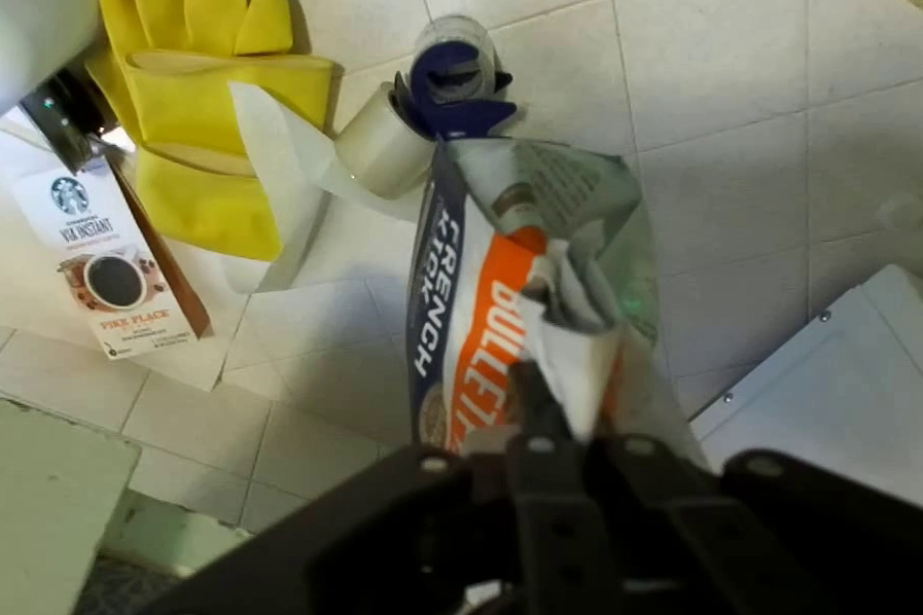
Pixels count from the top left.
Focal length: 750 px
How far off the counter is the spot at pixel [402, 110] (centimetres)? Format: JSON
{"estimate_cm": 4.9}

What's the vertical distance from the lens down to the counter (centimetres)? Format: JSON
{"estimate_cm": 48.9}

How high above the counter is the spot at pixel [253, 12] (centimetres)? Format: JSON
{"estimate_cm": 3.8}

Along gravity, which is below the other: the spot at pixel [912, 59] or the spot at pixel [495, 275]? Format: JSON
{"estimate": "spot at pixel [912, 59]"}

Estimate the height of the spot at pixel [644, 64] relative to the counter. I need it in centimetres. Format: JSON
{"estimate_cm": 0.0}

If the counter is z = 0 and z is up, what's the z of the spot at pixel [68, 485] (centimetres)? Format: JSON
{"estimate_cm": 36.4}

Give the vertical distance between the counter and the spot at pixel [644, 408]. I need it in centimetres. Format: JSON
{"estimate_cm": 37.7}

